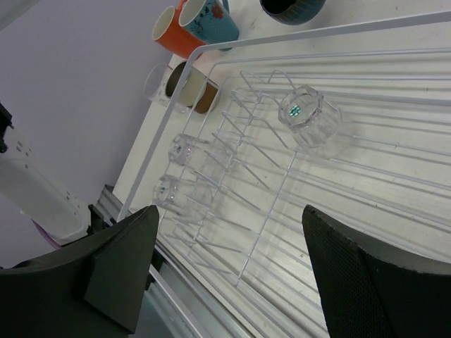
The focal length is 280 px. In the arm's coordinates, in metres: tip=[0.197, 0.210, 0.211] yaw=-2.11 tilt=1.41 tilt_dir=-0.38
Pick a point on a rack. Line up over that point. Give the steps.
Rack: pixel (290, 164)
Spot straight below the gripper: (363, 255)
Error right in the image ≈ -0.062 m
Error up in the image ≈ 0.120 m
Image right, in the arm's axes = (cos(yaw), sin(yaw)) = (cos(-2.11), sin(-2.11)) = (-0.513, -0.858)
Image up, in the arm's axes = (-sin(yaw), cos(yaw)) = (0.858, -0.513)
Move = error right · image right + error up · image up = -0.062 · (-0.513, -0.858) + 0.120 · (0.858, -0.513) = (0.135, -0.008) m
New position = tip + move = (0.197, 0.210) + (0.135, -0.008) = (0.332, 0.202) m
Distance to move = √(0.135² + (-0.008)²) = 0.135 m
Lined up already (within 0.02 m)? 0.135 ≥ 0.02, so no
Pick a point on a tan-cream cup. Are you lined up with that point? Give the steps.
Tan-cream cup: pixel (190, 88)
Spot straight below the gripper: (363, 255)
Error right in the image ≈ -0.210 m
Error up in the image ≈ 0.306 m
Image right, in the arm's axes = (cos(yaw), sin(yaw)) = (cos(-2.11), sin(-2.11)) = (-0.513, -0.858)
Image up, in the arm's axes = (-sin(yaw), cos(yaw)) = (0.858, -0.513)
Move = error right · image right + error up · image up = -0.210 · (-0.513, -0.858) + 0.306 · (0.858, -0.513) = (0.370, 0.023) m
New position = tip + move = (0.197, 0.210) + (0.370, 0.023) = (0.567, 0.233) m
Distance to move = √(0.370² + 0.023²) = 0.371 m
Lined up (within 0.02 m)? 0.371 ≥ 0.02, so no
